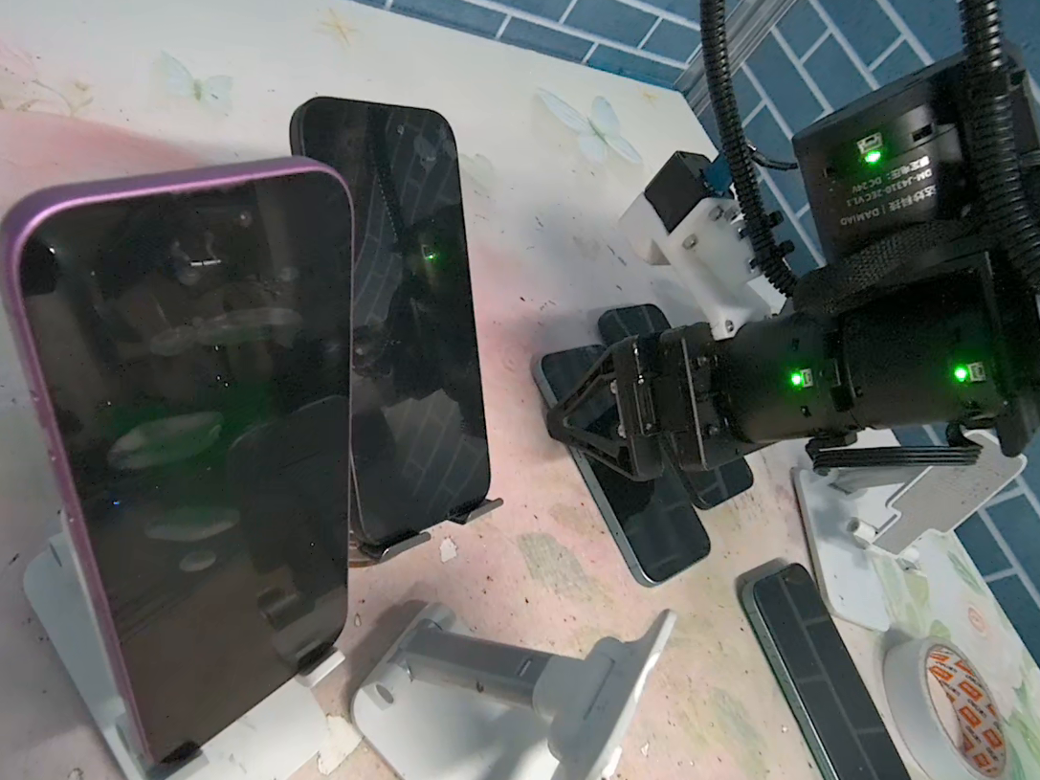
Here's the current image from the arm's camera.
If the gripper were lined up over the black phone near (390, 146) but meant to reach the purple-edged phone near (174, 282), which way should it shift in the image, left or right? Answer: left
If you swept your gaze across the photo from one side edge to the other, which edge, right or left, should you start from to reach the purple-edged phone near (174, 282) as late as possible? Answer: right
